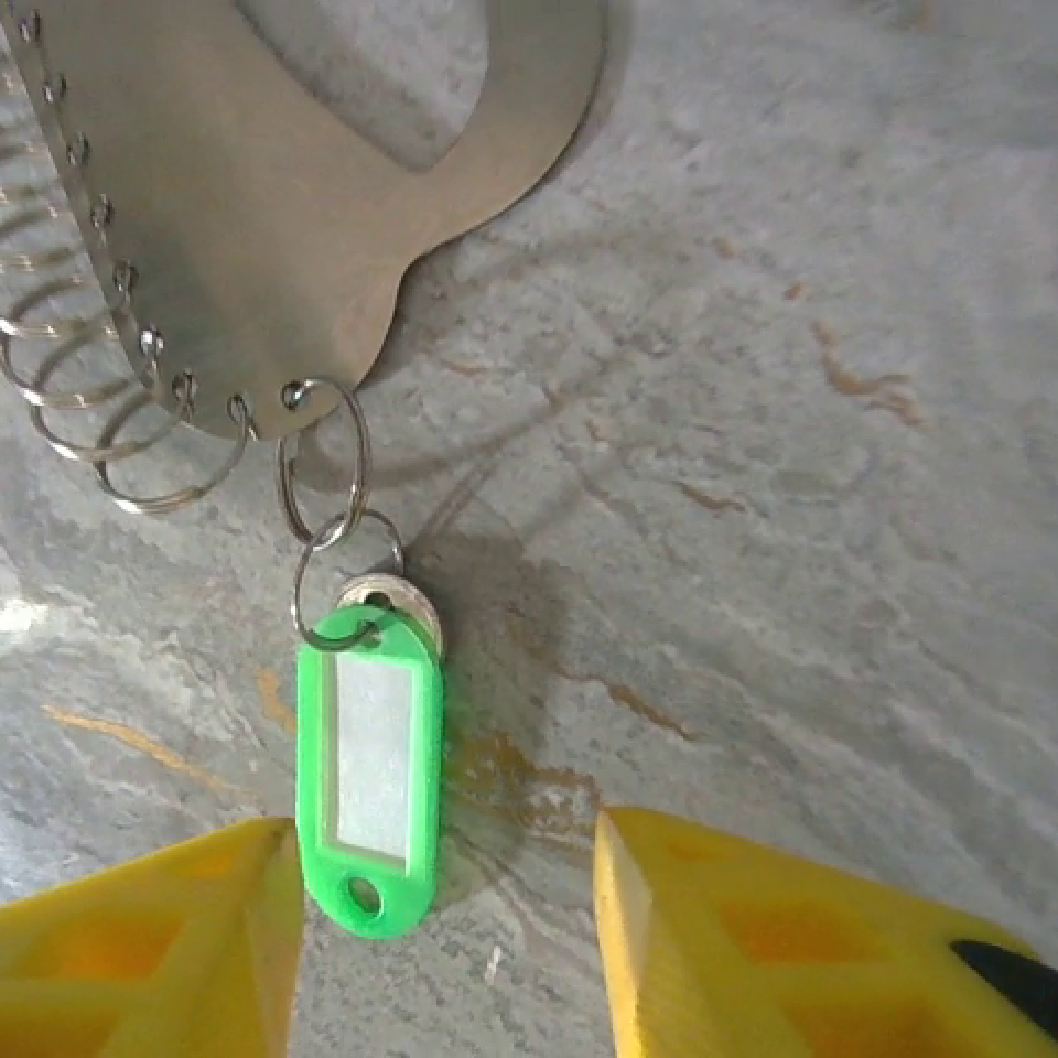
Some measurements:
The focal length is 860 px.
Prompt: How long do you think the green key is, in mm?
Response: It comes to about 52 mm.

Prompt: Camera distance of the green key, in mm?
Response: Maybe 119 mm.

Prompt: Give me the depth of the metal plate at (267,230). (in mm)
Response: I'd say 120 mm.

